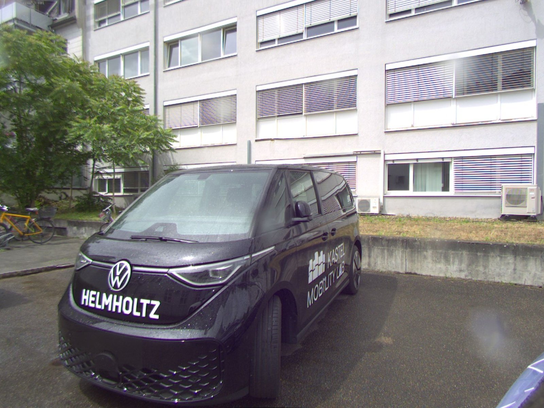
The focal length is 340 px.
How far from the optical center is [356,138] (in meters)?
12.4

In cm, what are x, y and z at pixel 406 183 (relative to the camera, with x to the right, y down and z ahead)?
(470, -68, 1182)

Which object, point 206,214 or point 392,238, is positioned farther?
point 392,238

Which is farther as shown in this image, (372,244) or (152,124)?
(152,124)

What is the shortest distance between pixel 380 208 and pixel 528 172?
4.36m

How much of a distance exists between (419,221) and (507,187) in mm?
2940

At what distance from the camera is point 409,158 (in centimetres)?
1164

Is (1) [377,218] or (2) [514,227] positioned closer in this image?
(2) [514,227]

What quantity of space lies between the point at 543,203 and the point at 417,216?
3.35 metres

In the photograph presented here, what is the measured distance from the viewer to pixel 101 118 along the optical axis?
1258 centimetres

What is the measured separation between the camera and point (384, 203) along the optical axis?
12.0 metres

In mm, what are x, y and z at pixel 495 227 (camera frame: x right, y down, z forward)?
(5150, 524, 7851)

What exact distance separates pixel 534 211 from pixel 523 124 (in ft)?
8.24

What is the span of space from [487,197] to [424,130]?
2.82m

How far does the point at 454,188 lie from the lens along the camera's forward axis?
11.1 m

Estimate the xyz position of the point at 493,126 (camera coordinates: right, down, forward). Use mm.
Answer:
(6862, -2315, 10504)

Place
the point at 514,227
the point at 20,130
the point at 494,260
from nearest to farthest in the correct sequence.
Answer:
the point at 494,260
the point at 514,227
the point at 20,130

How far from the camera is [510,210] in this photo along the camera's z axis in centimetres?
999

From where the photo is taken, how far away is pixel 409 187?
11.8m

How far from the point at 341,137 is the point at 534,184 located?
235 inches

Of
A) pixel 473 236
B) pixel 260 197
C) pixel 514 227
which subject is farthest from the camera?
pixel 514 227

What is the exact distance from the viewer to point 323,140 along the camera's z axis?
42.4ft

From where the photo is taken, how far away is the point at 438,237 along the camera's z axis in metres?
6.49
